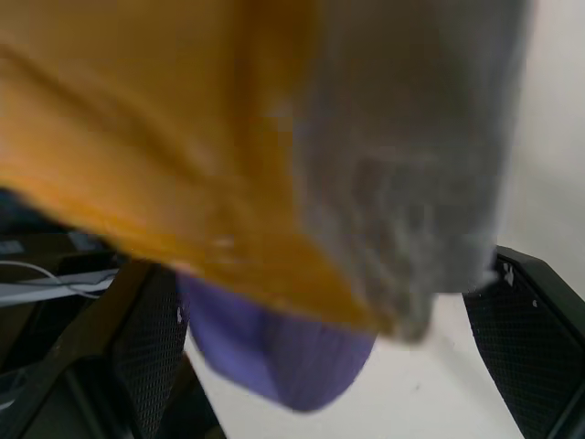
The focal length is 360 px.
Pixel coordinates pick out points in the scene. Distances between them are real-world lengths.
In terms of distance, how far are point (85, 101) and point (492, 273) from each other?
85 mm

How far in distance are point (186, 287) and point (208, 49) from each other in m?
0.048

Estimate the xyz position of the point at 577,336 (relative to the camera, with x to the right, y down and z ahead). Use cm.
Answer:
(4.8, 2.0, 6.1)

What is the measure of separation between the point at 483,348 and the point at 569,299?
26 millimetres

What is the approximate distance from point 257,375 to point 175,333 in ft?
0.080

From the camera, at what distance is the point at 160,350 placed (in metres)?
0.079

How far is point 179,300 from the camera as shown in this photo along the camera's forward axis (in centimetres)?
7.6

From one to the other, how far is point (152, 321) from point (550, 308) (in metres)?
0.077

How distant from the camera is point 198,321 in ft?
0.236

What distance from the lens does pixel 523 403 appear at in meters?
0.068

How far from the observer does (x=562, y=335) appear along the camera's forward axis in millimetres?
63

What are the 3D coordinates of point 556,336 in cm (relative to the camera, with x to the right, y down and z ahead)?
(4.8, 2.1, 6.4)

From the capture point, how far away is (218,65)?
71mm

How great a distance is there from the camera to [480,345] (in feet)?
0.283

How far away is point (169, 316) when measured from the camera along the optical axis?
0.081 metres

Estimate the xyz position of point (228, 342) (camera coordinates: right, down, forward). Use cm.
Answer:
(-1.2, 2.4, 7.0)

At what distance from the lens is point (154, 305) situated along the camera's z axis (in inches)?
2.86
